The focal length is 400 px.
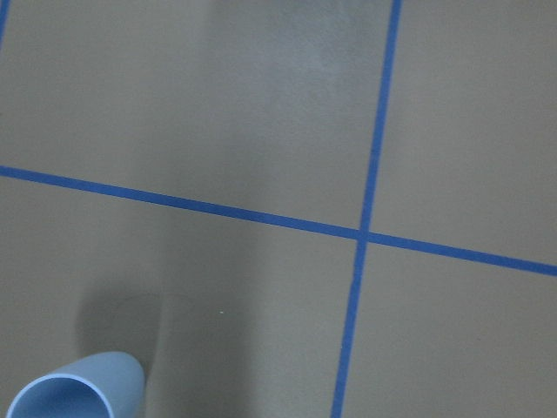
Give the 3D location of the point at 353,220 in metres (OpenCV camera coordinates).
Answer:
(0.070, 0.012, 0.374)

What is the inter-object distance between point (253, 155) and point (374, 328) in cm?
19.6

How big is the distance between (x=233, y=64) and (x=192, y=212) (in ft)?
0.496

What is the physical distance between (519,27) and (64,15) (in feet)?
1.482

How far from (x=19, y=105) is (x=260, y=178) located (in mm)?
254

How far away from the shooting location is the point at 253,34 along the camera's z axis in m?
0.398

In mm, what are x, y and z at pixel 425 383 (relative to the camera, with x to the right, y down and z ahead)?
(130, 157, 357)

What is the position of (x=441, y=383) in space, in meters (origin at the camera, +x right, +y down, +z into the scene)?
(0.145, 0.157, 0.357)

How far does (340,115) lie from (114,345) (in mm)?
304

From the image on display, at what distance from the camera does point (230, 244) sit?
377 millimetres

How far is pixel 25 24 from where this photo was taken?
408mm

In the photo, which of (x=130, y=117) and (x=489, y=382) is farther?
(x=130, y=117)

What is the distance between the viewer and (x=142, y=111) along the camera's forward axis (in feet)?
1.297

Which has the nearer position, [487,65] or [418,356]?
[418,356]

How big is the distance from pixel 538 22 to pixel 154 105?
15.05 inches

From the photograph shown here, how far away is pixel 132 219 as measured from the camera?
38.5cm

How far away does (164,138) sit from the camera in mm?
391

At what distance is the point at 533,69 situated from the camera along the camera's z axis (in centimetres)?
38.2

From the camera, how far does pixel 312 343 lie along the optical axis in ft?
1.198

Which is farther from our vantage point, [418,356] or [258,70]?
[258,70]

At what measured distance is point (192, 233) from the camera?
380 millimetres
